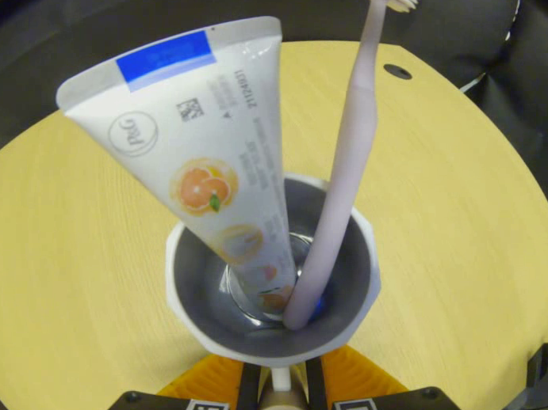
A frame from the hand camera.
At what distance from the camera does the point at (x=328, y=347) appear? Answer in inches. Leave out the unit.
3.1
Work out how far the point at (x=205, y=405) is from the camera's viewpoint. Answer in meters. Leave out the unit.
0.057
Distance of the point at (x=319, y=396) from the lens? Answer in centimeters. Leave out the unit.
6.4
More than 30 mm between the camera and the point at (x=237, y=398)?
yes
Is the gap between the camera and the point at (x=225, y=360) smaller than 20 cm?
yes
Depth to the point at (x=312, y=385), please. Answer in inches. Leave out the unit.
2.8
